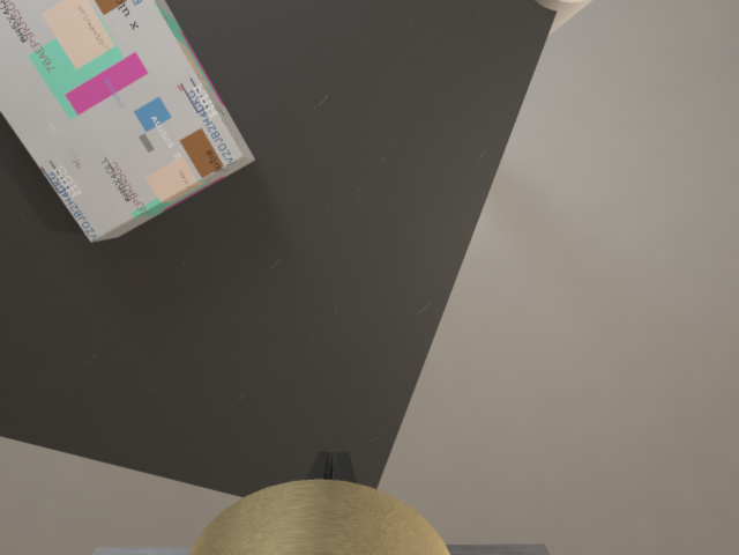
1. depth of pixel 277,356
Measure in m.
Approximately 0.433 metres
2. Is the box @ 113,108 nearer to the camera than pixel 525,319, or the other way round?
The box @ 113,108
3. Would you say pixel 67,478 sits under 0.9 metres away from the camera?
No
4. Which is the more faraway one, pixel 532,260 or pixel 385,320?
Pixel 532,260
5. Estimate the camera's range to pixel 200,375. Measure in m.
Approximately 0.436 metres
6. What's the distance from my viewpoint to pixel 665,179 (m)?
Approximately 1.233 metres
7. what is distance between the box @ 113,108 and pixel 532,260
Measure in m.
Approximately 1.212 metres
8. Based on this photo, what's the distance between pixel 277,356 and pixel 385,320 (m)?
Approximately 0.125 metres
